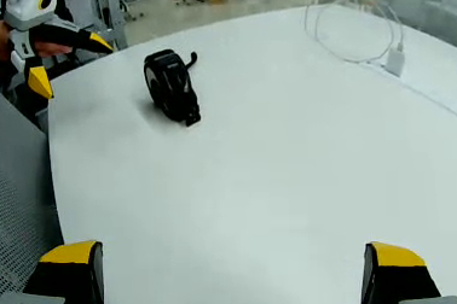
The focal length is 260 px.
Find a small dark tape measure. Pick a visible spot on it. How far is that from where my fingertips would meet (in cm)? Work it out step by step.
Where the fingertips would meet: at (242, 235), depth ≈ 12.5 cm
Small dark tape measure: at (174, 86), depth ≈ 32.0 cm
Forward = object depth - fingertip depth = 32.0 - 12.5 = 19.5 cm
Right of the fingertips ≈ -8.1 cm
Down from the fingertips ≈ -10.4 cm
Straight-line distance = √(forward² + right² + down²) = √(19.5² + (-8.1)² + (-10.4)²) = 23.5 cm
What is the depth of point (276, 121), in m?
0.33
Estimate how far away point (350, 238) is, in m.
0.19
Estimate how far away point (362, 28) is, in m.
0.69
